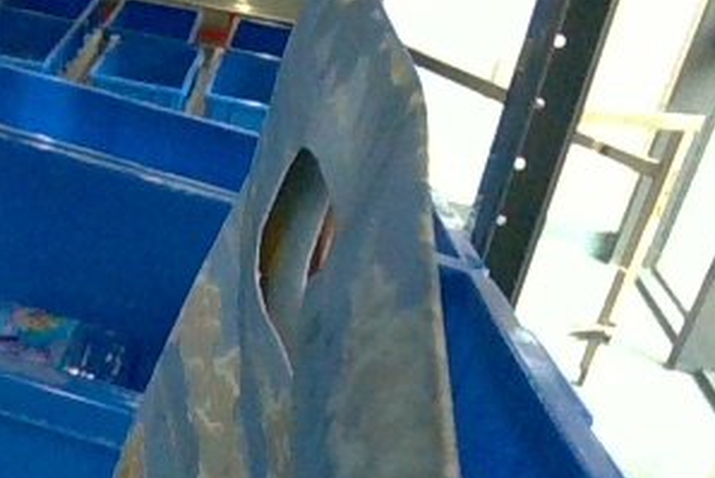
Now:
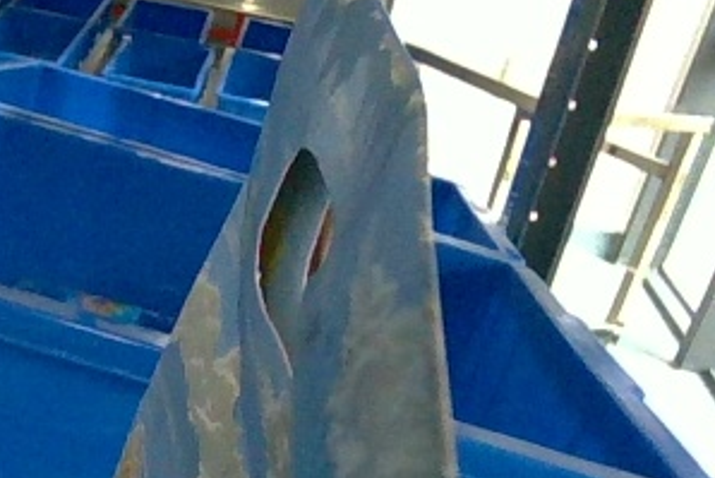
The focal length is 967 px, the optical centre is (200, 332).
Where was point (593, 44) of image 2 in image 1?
[560, 40]
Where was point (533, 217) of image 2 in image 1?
[501, 221]
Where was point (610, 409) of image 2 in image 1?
[554, 439]
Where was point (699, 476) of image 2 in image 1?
out of view
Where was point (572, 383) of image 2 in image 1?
[518, 405]
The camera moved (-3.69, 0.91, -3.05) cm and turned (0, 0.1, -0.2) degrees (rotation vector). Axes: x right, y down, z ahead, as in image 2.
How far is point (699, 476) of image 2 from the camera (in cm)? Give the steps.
Same point in image 1: out of view, so can't triangulate
Estimated depth ≈ 33.5 cm
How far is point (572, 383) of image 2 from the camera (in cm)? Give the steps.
Same point in image 1: (518, 405)
Lens distortion: small
Corrected for the turn = (518, 405) rotated by (0, -0.1, 0.2) degrees = (516, 406)
Parallax in x = 516 - 572 = -56 px
Pixels from centre = 516 - 200 = 316 px
Depth = (focal length · move right - pixels from centre · move ahead) / parallax = (967 · (-3.69) - 316 · (-3.05)) / (-56) = (-3568.23 - (-963.8)) / (-56) = -2604.43 / (-56) = 46.5 cm
